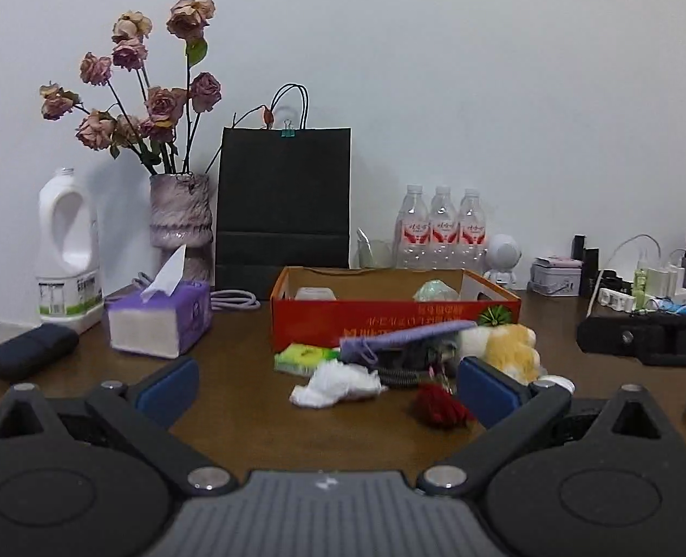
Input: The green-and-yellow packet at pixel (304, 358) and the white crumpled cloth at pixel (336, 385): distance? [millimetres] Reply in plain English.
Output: The white crumpled cloth at pixel (336, 385) lies at a distance from the green-and-yellow packet at pixel (304, 358) of about 76 millimetres.
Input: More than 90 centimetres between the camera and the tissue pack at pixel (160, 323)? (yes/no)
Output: no
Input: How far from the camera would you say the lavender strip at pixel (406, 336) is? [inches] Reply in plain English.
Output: The depth of the lavender strip at pixel (406, 336) is 15.6 inches.
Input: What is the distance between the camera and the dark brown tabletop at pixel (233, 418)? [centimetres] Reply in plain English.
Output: Measured from the camera, the dark brown tabletop at pixel (233, 418) is 33.9 centimetres away.
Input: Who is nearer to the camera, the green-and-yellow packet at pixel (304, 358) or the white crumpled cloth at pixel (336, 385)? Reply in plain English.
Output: Comparing the green-and-yellow packet at pixel (304, 358) with the white crumpled cloth at pixel (336, 385), the nearer to the camera is the white crumpled cloth.
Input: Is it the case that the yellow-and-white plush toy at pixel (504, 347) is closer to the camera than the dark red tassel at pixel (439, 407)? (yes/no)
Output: no
